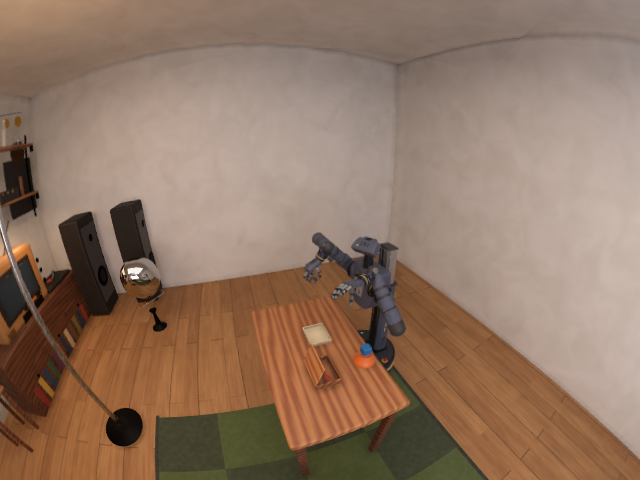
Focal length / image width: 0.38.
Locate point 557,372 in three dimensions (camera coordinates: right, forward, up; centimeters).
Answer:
(240.2, 135.8, -134.0)

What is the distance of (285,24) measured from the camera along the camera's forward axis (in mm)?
1873

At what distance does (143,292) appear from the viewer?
6.459ft

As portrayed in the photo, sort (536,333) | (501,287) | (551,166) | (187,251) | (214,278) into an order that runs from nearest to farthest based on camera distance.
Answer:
1. (551,166)
2. (536,333)
3. (501,287)
4. (187,251)
5. (214,278)

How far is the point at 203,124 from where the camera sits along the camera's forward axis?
254.4cm

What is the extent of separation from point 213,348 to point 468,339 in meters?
2.729

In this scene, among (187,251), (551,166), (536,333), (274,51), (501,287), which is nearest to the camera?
(551,166)

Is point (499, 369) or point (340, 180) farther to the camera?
point (340, 180)

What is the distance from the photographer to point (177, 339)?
220.0 centimetres

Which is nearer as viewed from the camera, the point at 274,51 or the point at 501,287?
the point at 501,287

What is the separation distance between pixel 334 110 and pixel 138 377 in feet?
12.940

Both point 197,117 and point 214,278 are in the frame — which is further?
point 214,278

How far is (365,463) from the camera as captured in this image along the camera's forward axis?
3.782 feet

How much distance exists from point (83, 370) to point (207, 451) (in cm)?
174.6

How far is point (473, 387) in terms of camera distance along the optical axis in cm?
163.2

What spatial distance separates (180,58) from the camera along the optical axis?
2080 mm

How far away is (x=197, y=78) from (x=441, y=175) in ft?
10.925

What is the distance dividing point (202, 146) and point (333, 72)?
2021 mm

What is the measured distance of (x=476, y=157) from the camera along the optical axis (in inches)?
88.86

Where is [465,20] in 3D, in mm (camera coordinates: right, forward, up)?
(1362, 1327, 2055)

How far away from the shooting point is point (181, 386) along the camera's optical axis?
5.468 feet

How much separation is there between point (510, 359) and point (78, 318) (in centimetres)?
509.6

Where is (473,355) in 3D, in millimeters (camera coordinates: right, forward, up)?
(1587, 1986, -1194)
